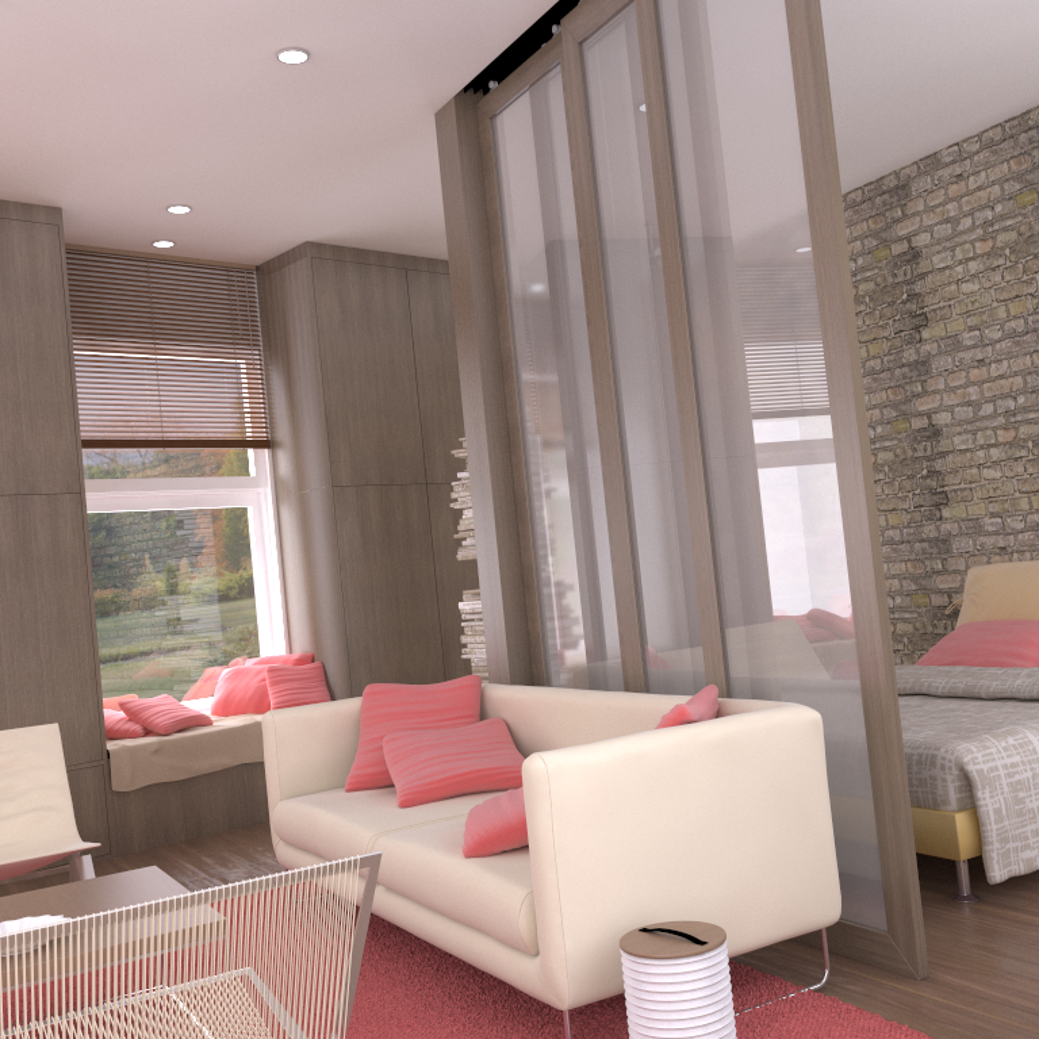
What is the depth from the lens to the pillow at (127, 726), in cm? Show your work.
Edges: (105, 732), (146, 732)
True size across the line of sight ≈ 22.1 cm
Apparent size = 146 - 105 = 41 px
Focal length ≈ 1200 px
Depth = focal length · true size / apparent size = 1200 · 22.1 / 41 = 646.8 cm
